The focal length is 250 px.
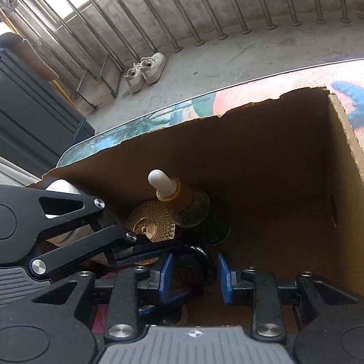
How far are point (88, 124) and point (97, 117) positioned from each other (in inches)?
10.58

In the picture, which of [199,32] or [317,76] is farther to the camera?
[199,32]

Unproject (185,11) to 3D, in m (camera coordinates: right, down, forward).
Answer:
(0.005, -1.062, 1.301)

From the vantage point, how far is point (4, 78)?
0.815 meters

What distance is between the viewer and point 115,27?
4.575ft

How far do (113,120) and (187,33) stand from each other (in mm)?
742

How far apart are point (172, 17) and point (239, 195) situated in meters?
1.538

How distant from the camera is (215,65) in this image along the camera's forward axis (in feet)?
4.149

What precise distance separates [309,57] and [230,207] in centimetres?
116.1

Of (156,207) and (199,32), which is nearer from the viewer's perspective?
(156,207)

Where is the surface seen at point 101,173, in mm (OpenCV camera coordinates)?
(-73, -8, 218)

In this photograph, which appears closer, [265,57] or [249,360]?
[249,360]

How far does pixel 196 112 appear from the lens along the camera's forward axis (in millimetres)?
345

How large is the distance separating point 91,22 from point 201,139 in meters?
1.703

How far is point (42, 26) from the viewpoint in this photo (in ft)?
4.365

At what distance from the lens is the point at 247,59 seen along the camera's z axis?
3.885 ft

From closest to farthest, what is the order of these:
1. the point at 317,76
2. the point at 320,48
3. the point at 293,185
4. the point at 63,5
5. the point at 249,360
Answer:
1. the point at 249,360
2. the point at 293,185
3. the point at 317,76
4. the point at 320,48
5. the point at 63,5

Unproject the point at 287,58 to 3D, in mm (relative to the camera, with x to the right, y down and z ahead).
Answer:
(515, -630, 1069)

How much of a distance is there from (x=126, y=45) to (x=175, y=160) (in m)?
1.637

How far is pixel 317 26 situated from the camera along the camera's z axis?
111.0cm

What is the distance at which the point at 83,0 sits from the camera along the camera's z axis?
1.214 metres

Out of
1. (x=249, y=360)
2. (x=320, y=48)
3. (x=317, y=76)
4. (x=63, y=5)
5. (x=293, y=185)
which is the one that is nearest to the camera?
(x=249, y=360)

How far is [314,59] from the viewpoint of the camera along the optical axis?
3.252ft
